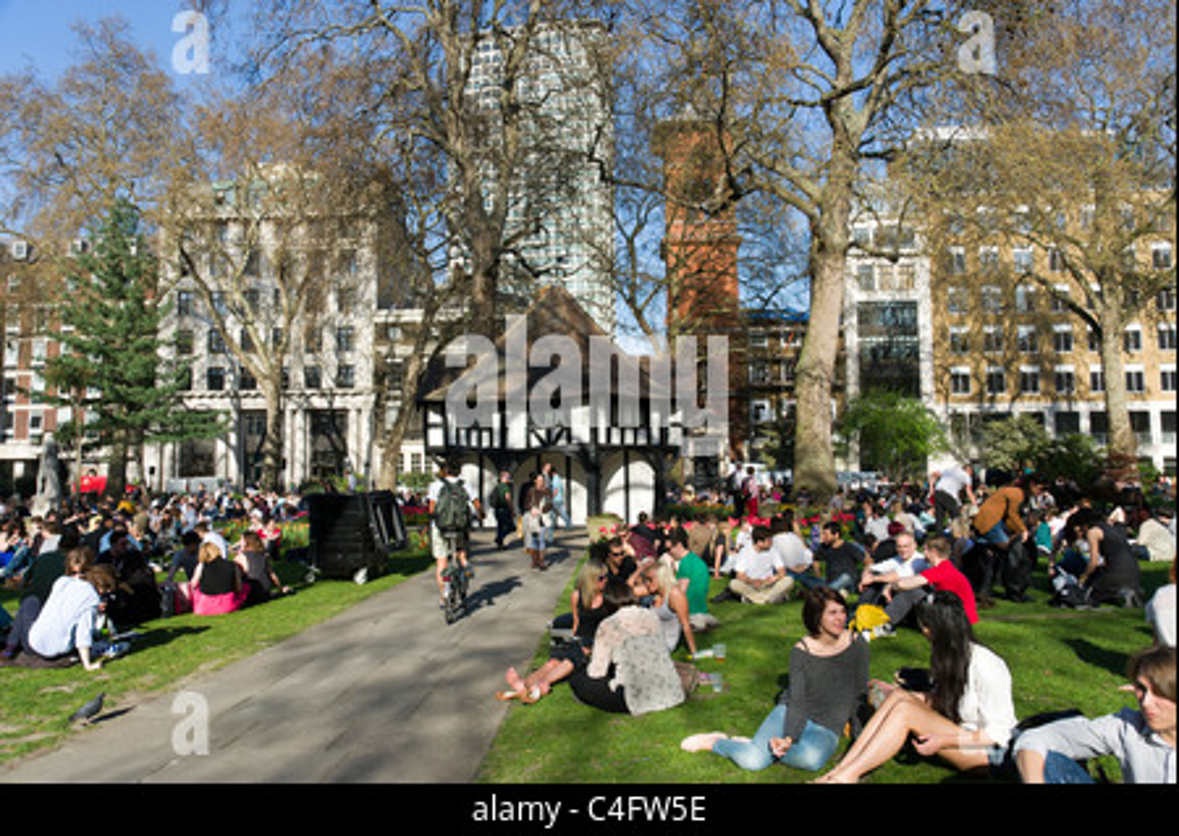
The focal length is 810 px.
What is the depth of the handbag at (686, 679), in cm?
668.8
